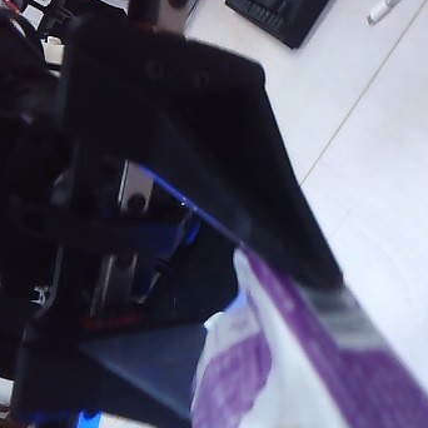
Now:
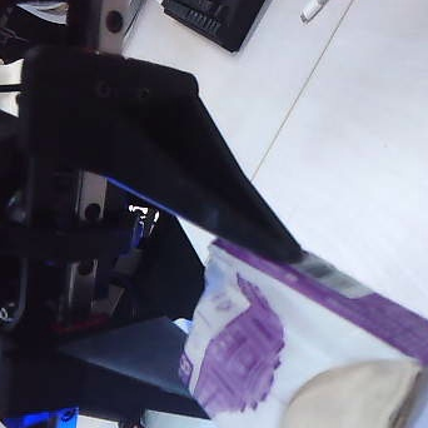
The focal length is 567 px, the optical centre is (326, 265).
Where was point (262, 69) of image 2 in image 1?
[321, 69]
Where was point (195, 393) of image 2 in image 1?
moved
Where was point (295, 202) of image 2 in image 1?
[349, 206]
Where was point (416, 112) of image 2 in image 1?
out of view
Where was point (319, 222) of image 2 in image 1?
[373, 229]
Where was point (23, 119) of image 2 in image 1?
moved
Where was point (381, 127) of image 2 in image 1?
out of view
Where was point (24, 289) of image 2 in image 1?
moved
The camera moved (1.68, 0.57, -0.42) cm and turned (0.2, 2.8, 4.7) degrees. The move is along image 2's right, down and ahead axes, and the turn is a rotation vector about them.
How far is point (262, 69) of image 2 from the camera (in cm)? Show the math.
In image 1: (321, 69)
Lens distortion: small
With the camera's turn undone = (321, 69) rotated by (-0.2, -2.8, -4.7) degrees = (277, 73)
Shift in x = 277 - 262 = 15 px
Pixels from centre = 277 - 326 = -49 px
Depth = (focal length · move right - pixels from centre · move ahead) / shift = (567 · 1.68 - (-49) · (-0.42)) / 15 = (952.56 - 20.58) / 15 = 931.98 / 15 = 62.1 cm
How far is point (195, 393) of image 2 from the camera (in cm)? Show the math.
In image 1: it moved, so can't triangulate
Depth ≈ 15.1 cm
